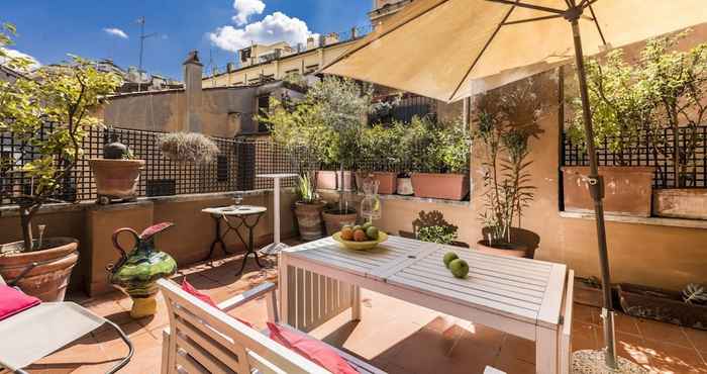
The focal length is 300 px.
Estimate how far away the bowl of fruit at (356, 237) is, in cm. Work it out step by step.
Endpoints: (332, 238), (388, 235)
Physical size ≈ 38.8 cm
Size in pixels = sqrt((388 - 332)^2 + (238 - 235)^2) = 56 px
Depth = focal length * physical size / size in pixels = 300 * 38.8 / 56 = 207.9 cm
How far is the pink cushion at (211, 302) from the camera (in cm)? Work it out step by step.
Endpoints: (183, 278), (251, 327)
Physical size ≈ 34.4 cm
Size in pixels = sqrt((251 - 183)^2 + (327 - 278)^2) = 84 px
Depth = focal length * physical size / size in pixels = 300 * 34.4 / 84 = 122.9 cm
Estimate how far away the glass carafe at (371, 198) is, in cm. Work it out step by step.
Endpoints: (371, 173), (371, 222)
Physical size ≈ 36.6 cm
Size in pixels = 222 - 173 = 49 px
Depth = focal length * physical size / size in pixels = 300 * 36.6 / 49 = 224.1 cm
